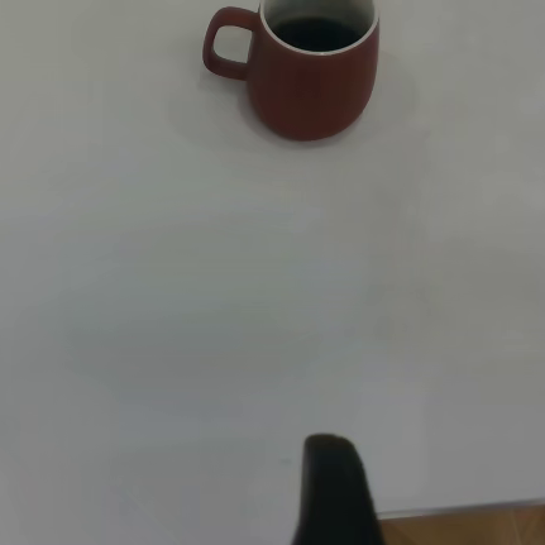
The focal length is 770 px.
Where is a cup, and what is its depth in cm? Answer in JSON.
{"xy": [307, 71], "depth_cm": 52.7}
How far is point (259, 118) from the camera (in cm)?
60.4
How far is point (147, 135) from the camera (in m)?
0.602
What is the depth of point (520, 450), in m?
0.480
